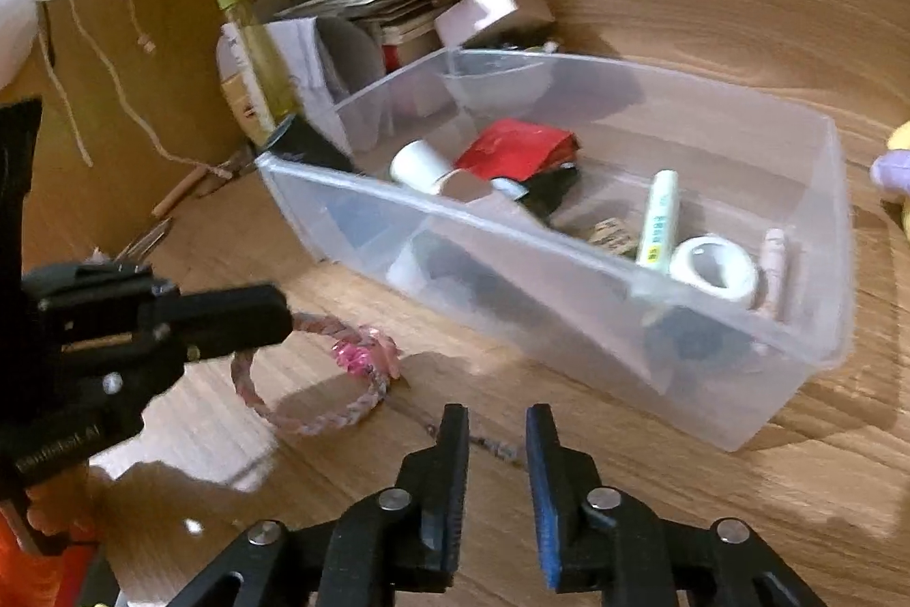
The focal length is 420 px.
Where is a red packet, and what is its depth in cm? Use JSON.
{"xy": [512, 149], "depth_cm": 23.7}
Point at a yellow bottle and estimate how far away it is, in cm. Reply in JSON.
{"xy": [262, 66], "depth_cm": 28.9}
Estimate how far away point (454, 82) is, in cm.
27.5
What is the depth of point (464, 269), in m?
0.153
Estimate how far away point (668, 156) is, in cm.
22.4
